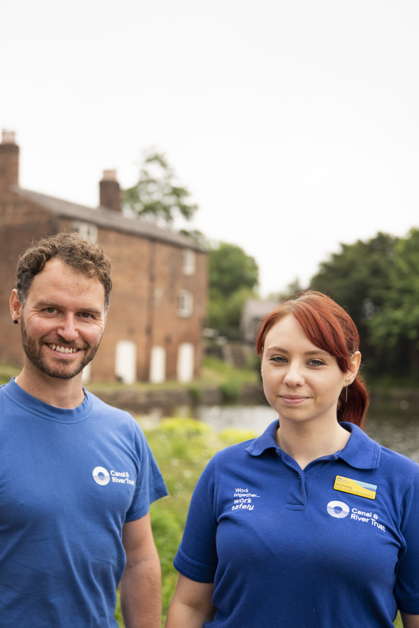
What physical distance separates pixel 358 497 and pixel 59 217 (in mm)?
27200

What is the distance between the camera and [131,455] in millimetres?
2764

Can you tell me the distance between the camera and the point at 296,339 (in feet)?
7.57

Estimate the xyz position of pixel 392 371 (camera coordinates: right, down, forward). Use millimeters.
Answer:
(13827, 4334, 42531)

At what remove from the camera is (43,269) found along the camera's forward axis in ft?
8.57

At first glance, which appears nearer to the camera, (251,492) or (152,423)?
(251,492)

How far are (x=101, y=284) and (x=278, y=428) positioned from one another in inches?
42.6

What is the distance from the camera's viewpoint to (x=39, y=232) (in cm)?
2817

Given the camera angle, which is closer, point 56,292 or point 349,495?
point 349,495

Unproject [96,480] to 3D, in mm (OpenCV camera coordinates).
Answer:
(-506, 744, 2516)

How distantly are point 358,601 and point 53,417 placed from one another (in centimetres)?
146

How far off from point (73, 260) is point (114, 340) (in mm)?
29452

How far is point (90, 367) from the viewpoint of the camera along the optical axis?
29844 millimetres

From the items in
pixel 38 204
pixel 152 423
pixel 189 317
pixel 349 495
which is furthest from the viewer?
pixel 189 317

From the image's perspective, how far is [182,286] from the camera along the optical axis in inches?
1473

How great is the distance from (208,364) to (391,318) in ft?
48.5

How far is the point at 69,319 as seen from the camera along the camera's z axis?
2.56 m

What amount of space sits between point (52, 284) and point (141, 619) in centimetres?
168

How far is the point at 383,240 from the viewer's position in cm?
4766

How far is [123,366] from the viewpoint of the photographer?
32.2 metres

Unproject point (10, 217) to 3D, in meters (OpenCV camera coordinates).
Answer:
(-10.33, -5.03, 29.22)

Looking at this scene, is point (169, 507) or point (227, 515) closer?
point (227, 515)

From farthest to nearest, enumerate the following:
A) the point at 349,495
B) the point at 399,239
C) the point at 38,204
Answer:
the point at 399,239 > the point at 38,204 > the point at 349,495
